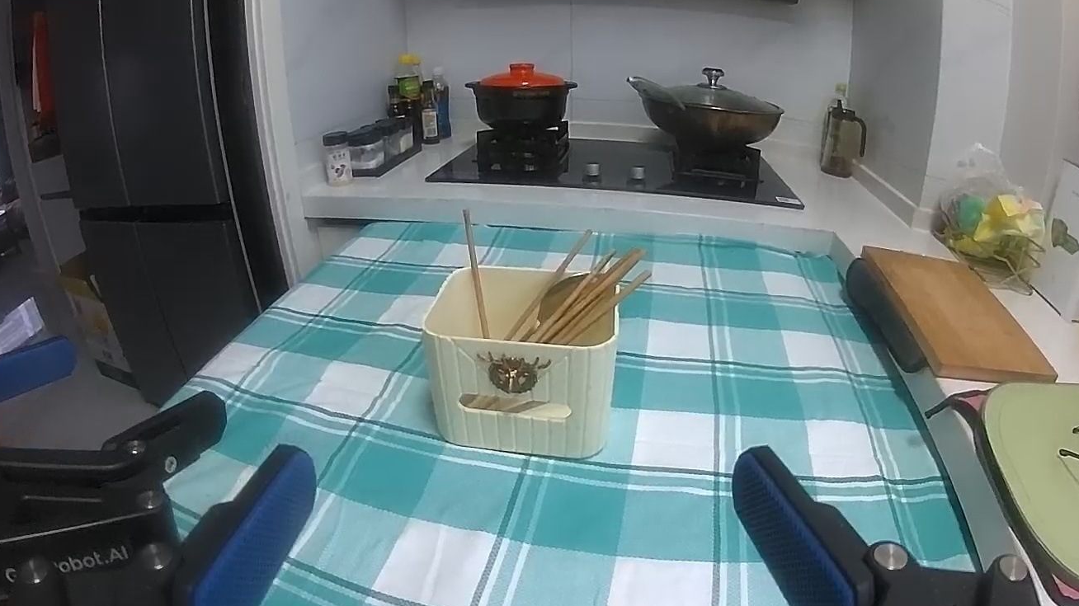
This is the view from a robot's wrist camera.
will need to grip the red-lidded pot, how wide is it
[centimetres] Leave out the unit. 20.3
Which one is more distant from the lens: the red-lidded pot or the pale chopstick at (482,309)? red-lidded pot
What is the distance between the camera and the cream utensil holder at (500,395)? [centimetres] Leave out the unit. 41.4
